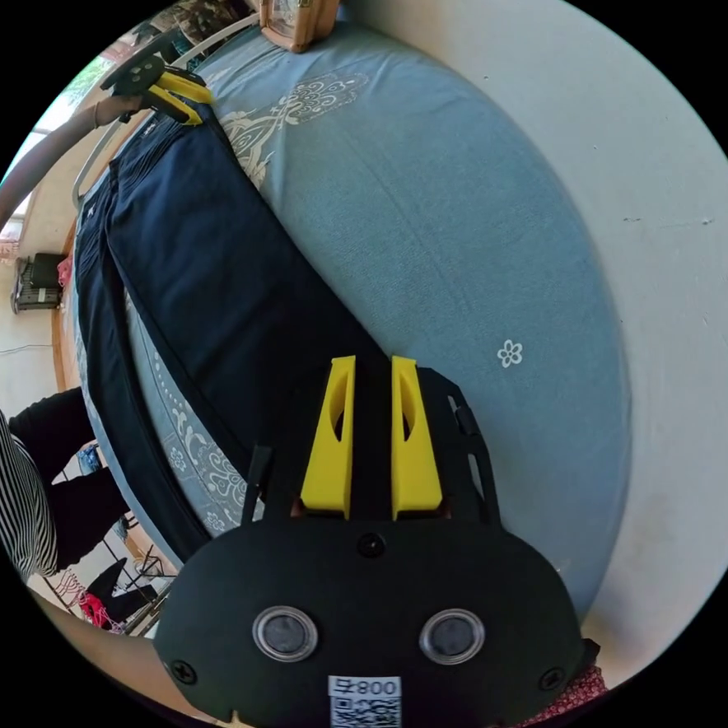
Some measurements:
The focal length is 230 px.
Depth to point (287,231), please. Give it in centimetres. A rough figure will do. 16 cm
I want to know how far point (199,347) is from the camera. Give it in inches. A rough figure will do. 7 in
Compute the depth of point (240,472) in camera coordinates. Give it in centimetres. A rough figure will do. 18 cm
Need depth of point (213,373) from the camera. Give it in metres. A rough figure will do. 0.18 m
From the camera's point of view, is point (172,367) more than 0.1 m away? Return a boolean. True
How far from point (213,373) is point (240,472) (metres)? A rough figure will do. 0.09 m
